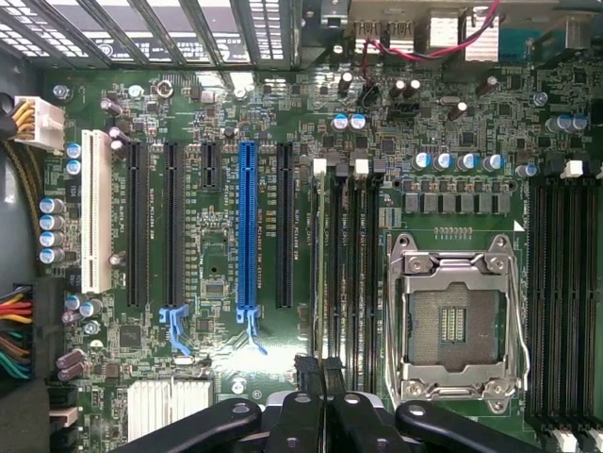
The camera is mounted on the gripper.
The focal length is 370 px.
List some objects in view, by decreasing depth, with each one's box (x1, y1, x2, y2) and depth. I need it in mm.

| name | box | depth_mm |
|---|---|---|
| black memory slot | [275, 143, 295, 309] | 206 |
| cylindrical capacitor | [57, 361, 86, 381] | 205 |
| cylindrical capacitor | [515, 164, 538, 177] | 205 |
| cylindrical capacitor | [56, 348, 85, 369] | 204 |
| cylindrical capacitor | [546, 114, 572, 132] | 204 |
| cylindrical capacitor | [457, 153, 478, 172] | 203 |
| black expansion slot | [125, 142, 149, 308] | 203 |
| cylindrical capacitor | [432, 153, 452, 172] | 203 |
| black expansion slot | [163, 143, 185, 307] | 203 |
| cylindrical capacitor | [482, 154, 504, 172] | 203 |
| cylindrical capacitor | [332, 114, 349, 132] | 201 |
| cylindrical capacitor | [79, 299, 103, 317] | 201 |
| cylindrical capacitor | [448, 102, 468, 121] | 200 |
| cylindrical capacitor | [476, 76, 498, 96] | 200 |
| cylindrical capacitor | [39, 214, 65, 230] | 199 |
| cylindrical capacitor | [39, 197, 65, 214] | 199 |
| cylindrical capacitor | [39, 231, 65, 247] | 199 |
| cylindrical capacitor | [389, 79, 406, 99] | 198 |
| cylindrical capacitor | [100, 98, 122, 117] | 196 |
| white expansion slot | [80, 130, 112, 294] | 195 |

